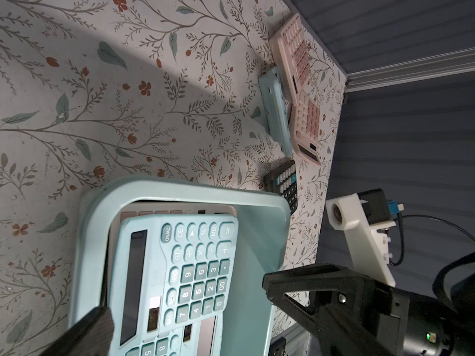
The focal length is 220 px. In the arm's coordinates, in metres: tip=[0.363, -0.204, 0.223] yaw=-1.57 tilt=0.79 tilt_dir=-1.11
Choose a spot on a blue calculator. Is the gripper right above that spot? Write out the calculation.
Blue calculator: pixel (174, 251)
Spot straight below the gripper: (123, 247)
Error right in the picture: about 0.052 m
Error up in the picture: about -0.020 m
Picture right, in the arm's axes = (cos(yaw), sin(yaw)) = (cos(-1.57), sin(-1.57)) = (0.001, -1.000)
Picture up, in the arm's axes = (-sin(yaw), cos(yaw)) = (1.000, 0.001)
Move = error right * picture right + error up * picture up = 0.052 * (0.001, -1.000) + (-0.020) * (1.000, 0.001) = (-0.020, -0.052) m
Goal = tip + move = (0.363, -0.204) + (-0.020, -0.052) = (0.343, -0.256) m
Length of the move = sqrt((-0.020)^2 + (-0.052)^2) = 0.056 m
Lined up (within 0.02 m)? 0.056 >= 0.02, so no
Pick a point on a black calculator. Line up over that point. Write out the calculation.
Black calculator: pixel (280, 181)
Spot straight below the gripper: (123, 247)
Error right in the picture: about 0.346 m
Error up in the picture: about 0.022 m
Picture right, in the arm's axes = (cos(yaw), sin(yaw)) = (cos(-1.57), sin(-1.57)) = (0.001, -1.000)
Picture up, in the arm's axes = (-sin(yaw), cos(yaw)) = (1.000, 0.001)
Move = error right * picture right + error up * picture up = 0.346 * (0.001, -1.000) + 0.022 * (1.000, 0.001) = (0.022, -0.346) m
Goal = tip + move = (0.363, -0.204) + (0.022, -0.346) = (0.385, -0.550) m
Length of the move = sqrt(0.022^2 + (-0.346)^2) = 0.347 m
Lined up before the move (within 0.02 m)? 0.347 >= 0.02, so no
